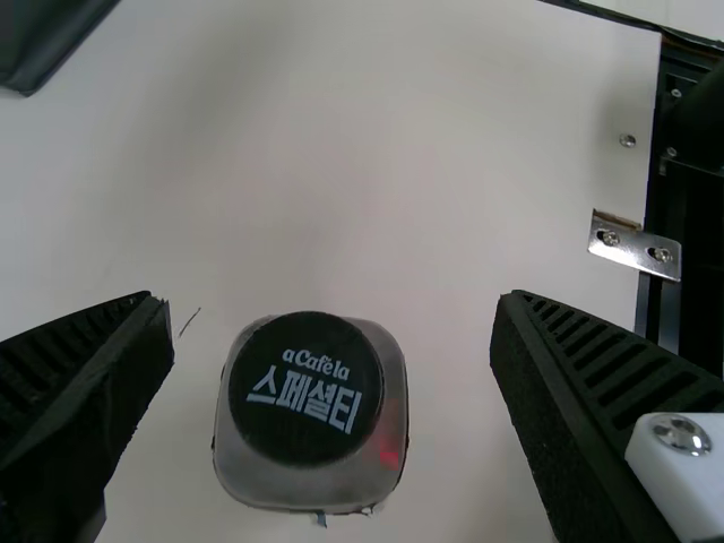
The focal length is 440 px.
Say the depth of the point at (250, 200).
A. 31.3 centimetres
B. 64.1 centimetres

A. 31.3 centimetres

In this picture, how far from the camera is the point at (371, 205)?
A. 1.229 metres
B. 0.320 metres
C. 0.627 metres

B. 0.320 metres

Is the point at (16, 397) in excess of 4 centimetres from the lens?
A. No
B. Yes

B. Yes

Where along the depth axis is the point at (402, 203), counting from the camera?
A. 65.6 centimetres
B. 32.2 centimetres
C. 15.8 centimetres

B. 32.2 centimetres

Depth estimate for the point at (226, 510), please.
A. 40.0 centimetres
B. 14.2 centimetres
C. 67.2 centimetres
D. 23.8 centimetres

D. 23.8 centimetres

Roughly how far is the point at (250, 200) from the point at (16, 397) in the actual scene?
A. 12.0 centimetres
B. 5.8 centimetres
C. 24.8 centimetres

C. 24.8 centimetres

